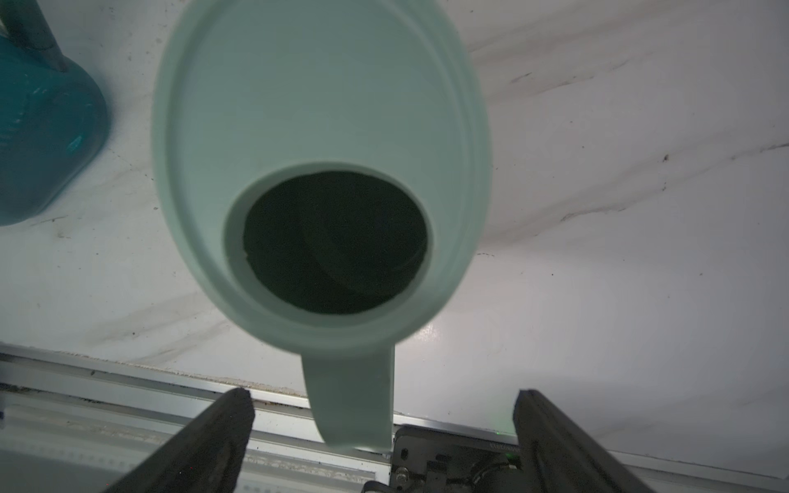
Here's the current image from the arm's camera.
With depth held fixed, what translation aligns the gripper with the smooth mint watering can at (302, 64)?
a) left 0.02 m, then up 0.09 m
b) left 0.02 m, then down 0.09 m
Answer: a) left 0.02 m, then up 0.09 m
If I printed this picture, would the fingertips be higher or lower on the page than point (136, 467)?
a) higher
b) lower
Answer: a) higher
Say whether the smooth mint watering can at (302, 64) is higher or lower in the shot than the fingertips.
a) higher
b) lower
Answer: a) higher
